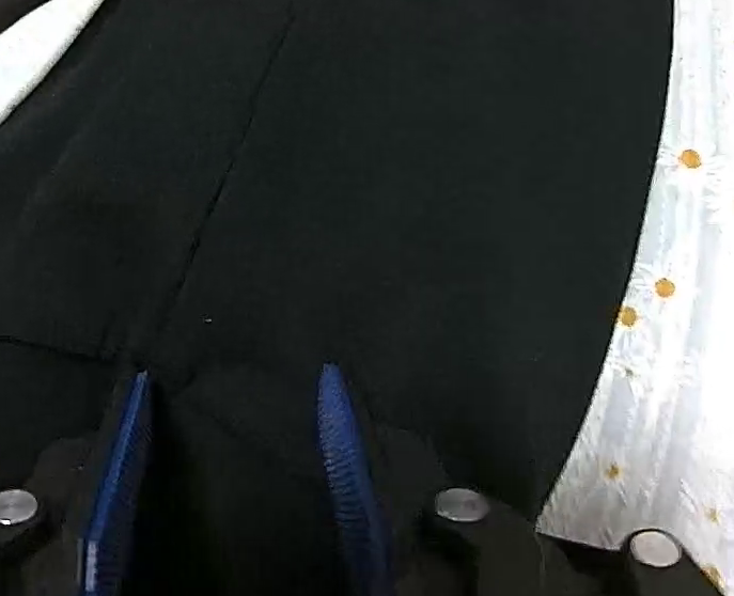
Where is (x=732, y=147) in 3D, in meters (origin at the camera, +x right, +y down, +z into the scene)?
(0.097, -0.035, 0.150)

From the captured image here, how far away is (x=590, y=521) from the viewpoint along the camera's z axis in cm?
12.6

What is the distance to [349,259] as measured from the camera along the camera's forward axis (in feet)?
0.455

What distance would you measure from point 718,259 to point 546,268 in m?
0.045

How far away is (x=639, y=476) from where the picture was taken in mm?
127

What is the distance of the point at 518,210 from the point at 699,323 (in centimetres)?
5.0

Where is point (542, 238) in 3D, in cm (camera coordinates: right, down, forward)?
(4.0, -1.2, 14.4)

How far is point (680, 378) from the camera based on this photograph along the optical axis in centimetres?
13.4

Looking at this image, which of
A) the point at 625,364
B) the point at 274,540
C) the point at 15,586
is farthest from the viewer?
the point at 625,364

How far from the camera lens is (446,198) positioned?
0.470 feet

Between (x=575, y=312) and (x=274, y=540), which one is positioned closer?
(x=274, y=540)

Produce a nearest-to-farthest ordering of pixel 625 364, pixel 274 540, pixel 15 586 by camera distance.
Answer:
pixel 15 586 → pixel 274 540 → pixel 625 364

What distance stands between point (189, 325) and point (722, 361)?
11.7 cm

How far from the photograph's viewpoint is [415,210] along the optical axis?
0.142 metres

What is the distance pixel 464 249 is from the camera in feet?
0.460

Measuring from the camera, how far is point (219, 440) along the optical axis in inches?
4.87

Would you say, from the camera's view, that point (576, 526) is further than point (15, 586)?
Yes

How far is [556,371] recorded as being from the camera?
137 mm

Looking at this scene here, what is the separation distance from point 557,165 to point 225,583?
11.6 cm

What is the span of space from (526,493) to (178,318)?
0.261 ft

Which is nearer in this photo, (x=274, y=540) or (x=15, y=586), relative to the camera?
(x=15, y=586)

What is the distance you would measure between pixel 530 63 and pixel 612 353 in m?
0.073

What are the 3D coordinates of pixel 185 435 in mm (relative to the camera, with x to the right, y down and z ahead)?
(-35, 28, 124)
